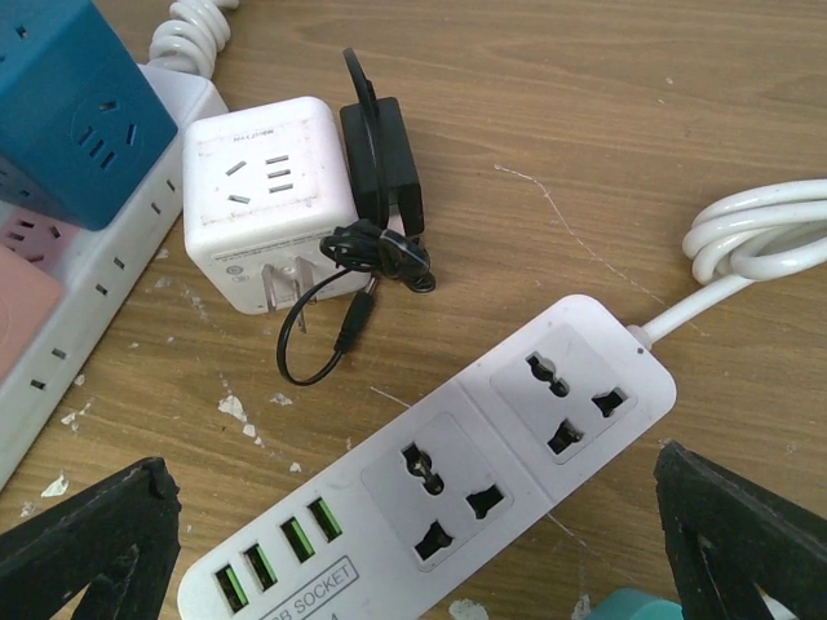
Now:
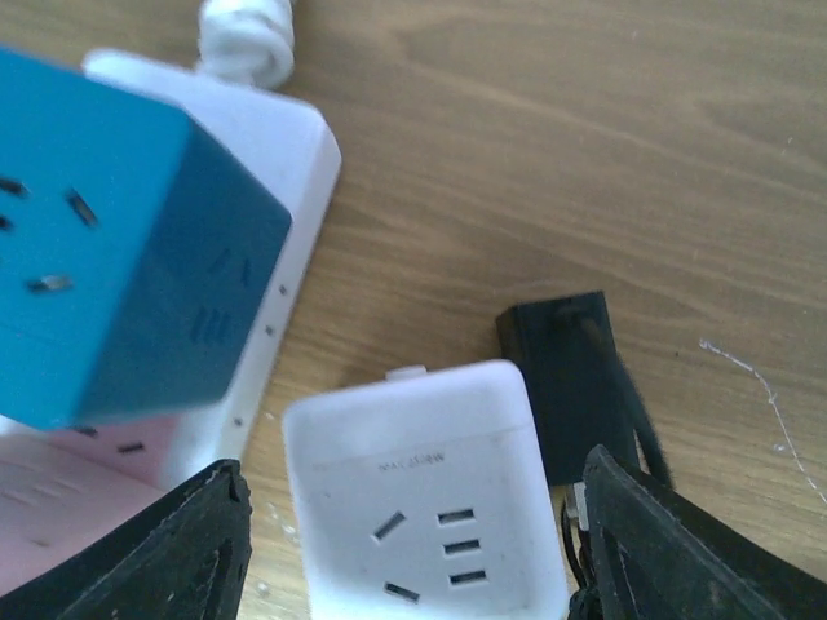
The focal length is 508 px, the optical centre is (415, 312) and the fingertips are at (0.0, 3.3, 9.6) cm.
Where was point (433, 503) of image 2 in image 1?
[264, 154]
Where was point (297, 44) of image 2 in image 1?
[233, 38]
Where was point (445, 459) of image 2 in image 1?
[273, 132]
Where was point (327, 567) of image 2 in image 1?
[195, 191]
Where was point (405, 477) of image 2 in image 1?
[248, 143]
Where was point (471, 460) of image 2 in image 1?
[289, 132]
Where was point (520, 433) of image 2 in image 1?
[319, 119]
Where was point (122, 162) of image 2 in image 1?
out of view
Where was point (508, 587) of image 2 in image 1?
[305, 189]
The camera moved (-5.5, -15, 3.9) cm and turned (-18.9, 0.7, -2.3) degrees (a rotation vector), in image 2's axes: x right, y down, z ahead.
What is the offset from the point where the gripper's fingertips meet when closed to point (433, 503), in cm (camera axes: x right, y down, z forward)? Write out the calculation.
Same point in image 1: (264, 154)
Lens distortion: small
Corrected for the turn = (264, 154) rotated by (18.9, -0.7, 2.3) degrees = (240, -69)
Parallax in y = -69 - 503 = -572 px
Pixels from centre = -69 - 312 = -381 px
Depth = (focal length * move down - pixels from centre * move ahead) / parallax = (508 * (-15) - (-381) * 3.9) / (-572) = (-7620 - (-1485.9)) / (-572) = -6134.1 / (-572) = 10.7 cm
Right of the camera = (x - centre x) * depth / focal length = (433 - 415) * 10.7 / 508 = 0.4 cm
Down from the camera = (y - centre y) * depth / focal length = (503 - 312) * 10.7 / 508 = 4.0 cm
Offset = (right, down, depth) - fingertips = (0.4, 4.0, 10.7) - (0.0, 3.3, 9.6) = (0.4, 0.7, 1.1) cm
Is that point where the fingertips would close? maybe
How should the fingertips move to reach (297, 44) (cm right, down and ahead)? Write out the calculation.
Same point in image 1: (233, 38)
Lens distortion: small
Corrected for the turn = (233, 38) rotated by (18.9, -0.7, 2.3) degrees = (188, -251)
Parallax in y = -251 - 44 = -295 px
Pixels from centre = -251 - 312 = -563 px
Depth = (focal length * move down - pixels from centre * move ahead) / parallax = (508 * (-15) - (-563) * 3.9) / (-295) = (-7620 - (-2195.7)) / (-295) = -5424.3 / (-295) = 18.4 cm
Right of the camera = (x - centre x) * depth / focal length = (297 - 415) * 18.4 / 508 = -4.3 cm
Down from the camera = (y - centre y) * depth / focal length = (44 - 312) * 18.4 / 508 = -9.7 cm
Offset = (right, down, depth) - fingertips = (-4.3, -9.7, 18.4) - (0.0, 3.3, 9.6) = (-4.3, -13.0, 8.8) cm
Is that point where the fingertips would close? no
